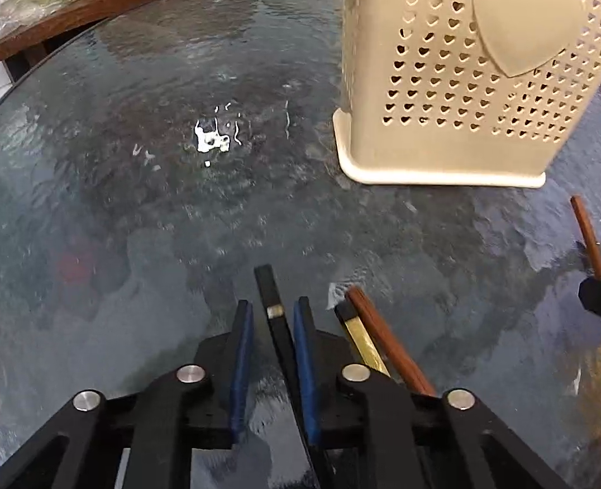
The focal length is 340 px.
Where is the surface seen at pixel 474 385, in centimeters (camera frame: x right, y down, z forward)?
(7.1, 5.8, 11.8)

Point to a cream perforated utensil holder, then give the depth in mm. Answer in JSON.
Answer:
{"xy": [443, 67], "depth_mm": 116}

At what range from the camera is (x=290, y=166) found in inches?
7.07

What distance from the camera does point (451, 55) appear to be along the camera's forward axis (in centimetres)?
10.9

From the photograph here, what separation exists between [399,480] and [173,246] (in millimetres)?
135

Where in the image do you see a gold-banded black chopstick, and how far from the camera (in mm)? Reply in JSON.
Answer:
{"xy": [357, 331], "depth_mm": 125}

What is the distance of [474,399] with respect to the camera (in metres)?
0.067

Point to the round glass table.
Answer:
(108, 236)

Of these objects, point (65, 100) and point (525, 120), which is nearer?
point (525, 120)

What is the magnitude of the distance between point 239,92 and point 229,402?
20.7 cm

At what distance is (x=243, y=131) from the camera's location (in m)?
0.196

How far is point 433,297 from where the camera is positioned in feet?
0.459

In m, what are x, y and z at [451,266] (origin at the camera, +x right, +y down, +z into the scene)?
(0.070, 0.011, 0.148)

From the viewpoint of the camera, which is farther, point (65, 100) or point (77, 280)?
point (65, 100)

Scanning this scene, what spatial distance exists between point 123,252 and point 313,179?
102mm

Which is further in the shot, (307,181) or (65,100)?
(65,100)

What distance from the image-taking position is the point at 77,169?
0.180 metres

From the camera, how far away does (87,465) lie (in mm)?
44

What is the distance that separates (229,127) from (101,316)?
0.430ft

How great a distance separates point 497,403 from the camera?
113mm
